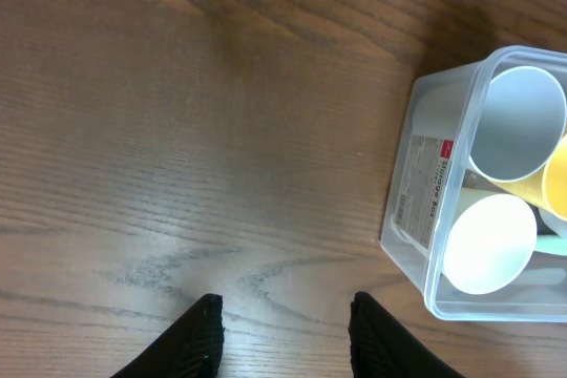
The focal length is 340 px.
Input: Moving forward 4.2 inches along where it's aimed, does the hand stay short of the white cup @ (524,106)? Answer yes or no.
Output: Yes.
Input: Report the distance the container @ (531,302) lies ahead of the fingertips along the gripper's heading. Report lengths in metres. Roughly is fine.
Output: 0.13
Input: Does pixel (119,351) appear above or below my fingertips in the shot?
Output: Below.
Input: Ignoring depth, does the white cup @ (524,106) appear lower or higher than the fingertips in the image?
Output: Higher.
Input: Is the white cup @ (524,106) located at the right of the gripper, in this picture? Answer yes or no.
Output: Yes.
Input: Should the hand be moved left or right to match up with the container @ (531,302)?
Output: right
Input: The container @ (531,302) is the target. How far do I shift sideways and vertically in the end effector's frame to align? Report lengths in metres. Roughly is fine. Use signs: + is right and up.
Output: [0.20, -0.12]
